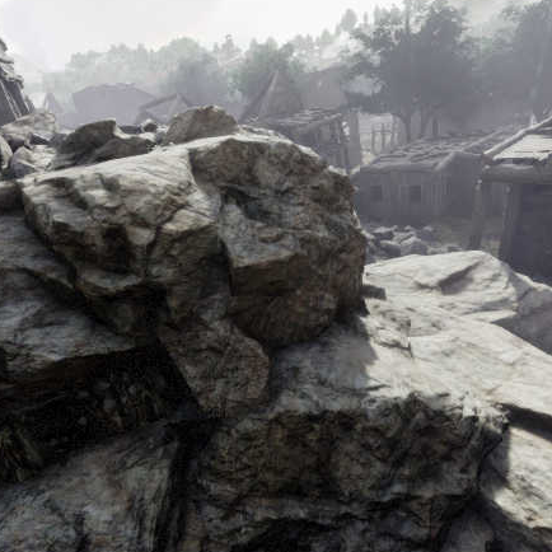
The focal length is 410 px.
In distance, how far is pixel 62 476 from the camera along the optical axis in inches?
197

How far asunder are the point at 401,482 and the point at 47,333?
525cm

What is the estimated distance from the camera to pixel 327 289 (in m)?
7.37

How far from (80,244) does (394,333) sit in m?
6.88

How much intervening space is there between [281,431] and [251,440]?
1.41 ft

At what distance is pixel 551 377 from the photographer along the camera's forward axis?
793 cm

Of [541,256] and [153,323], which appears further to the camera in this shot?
[541,256]

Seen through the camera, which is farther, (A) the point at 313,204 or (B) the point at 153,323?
(A) the point at 313,204

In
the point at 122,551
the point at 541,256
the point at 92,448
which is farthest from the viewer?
the point at 541,256

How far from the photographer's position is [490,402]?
7428 millimetres

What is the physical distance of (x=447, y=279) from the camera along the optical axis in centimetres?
1214

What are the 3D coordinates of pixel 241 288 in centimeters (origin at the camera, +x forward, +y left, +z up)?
(579, 50, -18)

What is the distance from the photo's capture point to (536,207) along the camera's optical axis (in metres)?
15.2

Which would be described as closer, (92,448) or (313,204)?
(92,448)

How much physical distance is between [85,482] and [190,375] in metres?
1.79

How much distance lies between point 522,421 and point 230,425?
5.19 metres

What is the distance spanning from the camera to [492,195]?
855 inches

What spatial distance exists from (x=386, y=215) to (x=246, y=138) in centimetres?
1850

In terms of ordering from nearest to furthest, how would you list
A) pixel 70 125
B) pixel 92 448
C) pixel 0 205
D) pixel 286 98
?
1. pixel 92 448
2. pixel 0 205
3. pixel 286 98
4. pixel 70 125

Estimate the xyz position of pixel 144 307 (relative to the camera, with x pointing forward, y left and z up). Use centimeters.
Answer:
(527, 172, -41)

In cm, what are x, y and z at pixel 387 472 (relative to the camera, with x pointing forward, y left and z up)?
(580, -159, -282)

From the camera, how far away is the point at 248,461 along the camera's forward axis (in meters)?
5.41

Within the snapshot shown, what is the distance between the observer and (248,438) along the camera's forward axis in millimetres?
5416
